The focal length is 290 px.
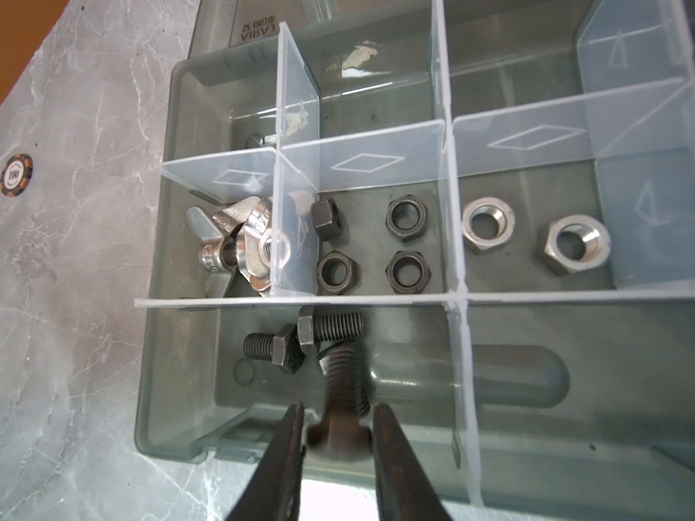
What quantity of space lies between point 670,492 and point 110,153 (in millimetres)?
377

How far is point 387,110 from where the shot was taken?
0.176 metres

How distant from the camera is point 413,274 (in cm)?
16.0

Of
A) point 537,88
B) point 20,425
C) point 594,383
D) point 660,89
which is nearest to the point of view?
point 660,89

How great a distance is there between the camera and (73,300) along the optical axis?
0.226m

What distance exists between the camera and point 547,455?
13.6 centimetres

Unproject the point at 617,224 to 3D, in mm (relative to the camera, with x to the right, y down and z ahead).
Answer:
(120, -15, 134)

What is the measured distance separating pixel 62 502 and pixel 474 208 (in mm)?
325

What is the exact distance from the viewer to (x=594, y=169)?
0.479 ft

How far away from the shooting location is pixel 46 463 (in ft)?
0.690

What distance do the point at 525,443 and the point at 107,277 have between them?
288mm

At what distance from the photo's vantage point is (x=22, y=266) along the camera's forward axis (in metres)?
0.248

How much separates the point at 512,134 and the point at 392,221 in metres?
0.064

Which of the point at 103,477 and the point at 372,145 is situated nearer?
the point at 372,145

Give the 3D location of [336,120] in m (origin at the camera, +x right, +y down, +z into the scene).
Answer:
(-0.007, -0.084, 0.184)

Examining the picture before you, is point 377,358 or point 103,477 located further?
point 103,477

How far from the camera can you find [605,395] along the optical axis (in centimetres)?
13.4

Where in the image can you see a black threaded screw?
(343, 378)

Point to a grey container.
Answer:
(174, 406)
